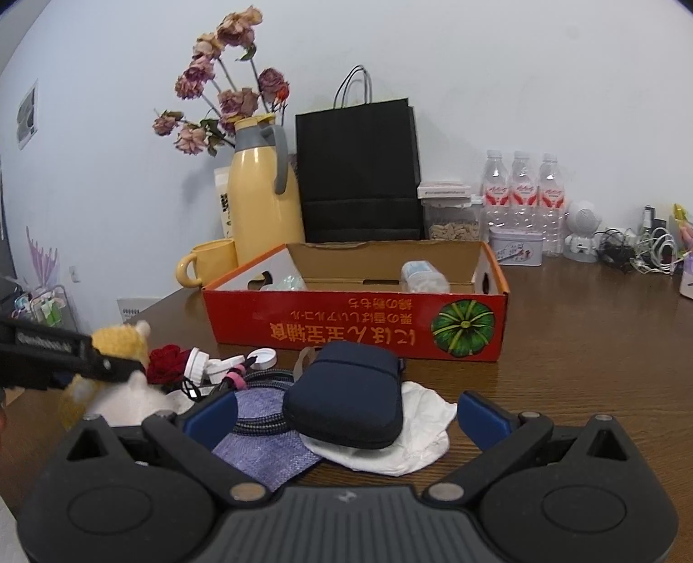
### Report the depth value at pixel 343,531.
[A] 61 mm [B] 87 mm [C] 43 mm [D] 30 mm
C

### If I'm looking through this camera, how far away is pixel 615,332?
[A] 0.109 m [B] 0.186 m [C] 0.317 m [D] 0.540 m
C

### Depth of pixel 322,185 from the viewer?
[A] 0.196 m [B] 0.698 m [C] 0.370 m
B

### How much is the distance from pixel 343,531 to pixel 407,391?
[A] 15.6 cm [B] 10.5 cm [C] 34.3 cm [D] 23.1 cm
D

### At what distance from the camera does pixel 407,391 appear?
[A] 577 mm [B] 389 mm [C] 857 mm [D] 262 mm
D

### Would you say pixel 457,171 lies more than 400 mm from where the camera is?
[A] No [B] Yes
B

